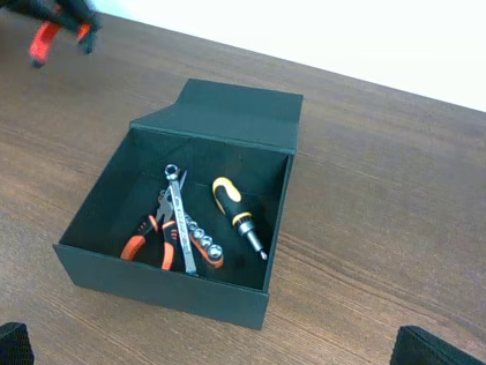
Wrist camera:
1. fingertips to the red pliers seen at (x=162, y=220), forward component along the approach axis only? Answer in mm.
around 318 millimeters
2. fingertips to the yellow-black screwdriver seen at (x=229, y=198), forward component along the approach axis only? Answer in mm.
around 340 millimeters
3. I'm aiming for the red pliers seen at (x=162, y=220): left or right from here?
left
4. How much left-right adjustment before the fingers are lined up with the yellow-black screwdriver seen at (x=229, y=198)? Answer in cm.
1.9 centimeters to the right
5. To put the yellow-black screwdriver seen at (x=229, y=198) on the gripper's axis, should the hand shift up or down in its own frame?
down
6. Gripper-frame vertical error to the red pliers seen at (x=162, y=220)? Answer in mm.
124 millimeters down
